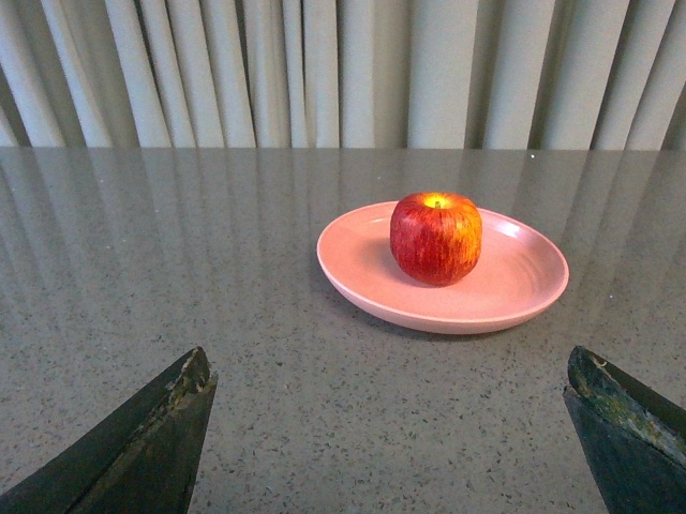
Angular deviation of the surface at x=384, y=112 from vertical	3 degrees
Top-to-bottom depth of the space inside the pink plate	2.4 cm
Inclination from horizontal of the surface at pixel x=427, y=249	88 degrees
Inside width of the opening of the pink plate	18.2 cm
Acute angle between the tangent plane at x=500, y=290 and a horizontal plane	6 degrees
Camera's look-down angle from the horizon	29 degrees
